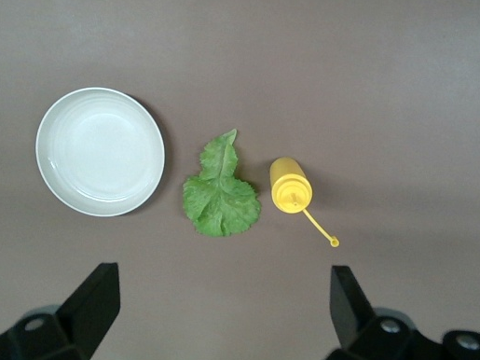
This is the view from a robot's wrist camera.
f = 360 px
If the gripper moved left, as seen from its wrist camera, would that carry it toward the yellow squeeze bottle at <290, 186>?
no
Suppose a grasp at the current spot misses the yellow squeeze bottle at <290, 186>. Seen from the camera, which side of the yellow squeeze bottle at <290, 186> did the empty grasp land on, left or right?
left
